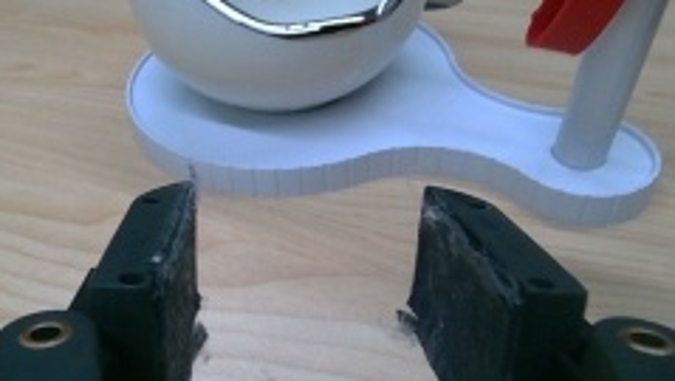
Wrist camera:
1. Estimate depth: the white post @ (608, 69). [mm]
approximately 228mm
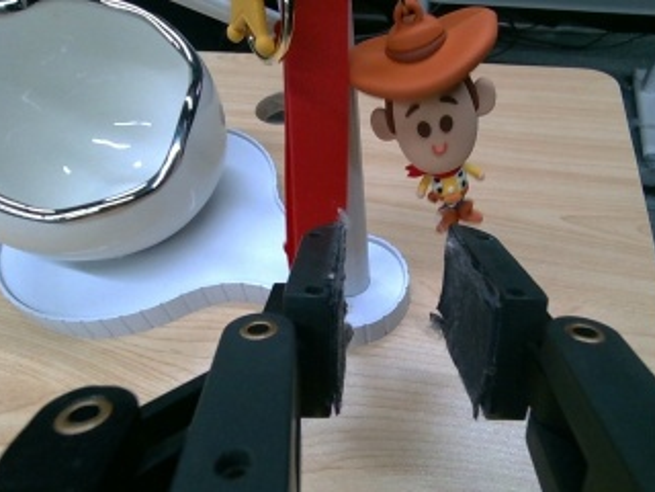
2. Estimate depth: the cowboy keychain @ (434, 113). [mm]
approximately 143mm
